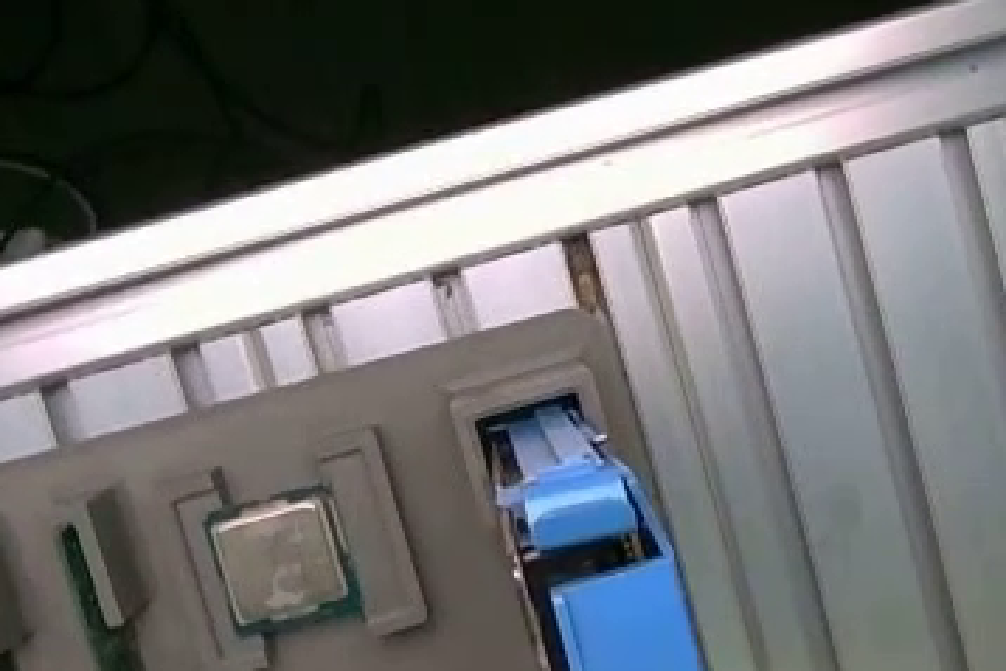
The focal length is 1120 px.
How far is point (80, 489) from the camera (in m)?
0.318
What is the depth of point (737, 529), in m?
0.343
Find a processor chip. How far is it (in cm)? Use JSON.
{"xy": [276, 548], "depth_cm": 31.2}
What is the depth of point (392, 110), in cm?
114.0
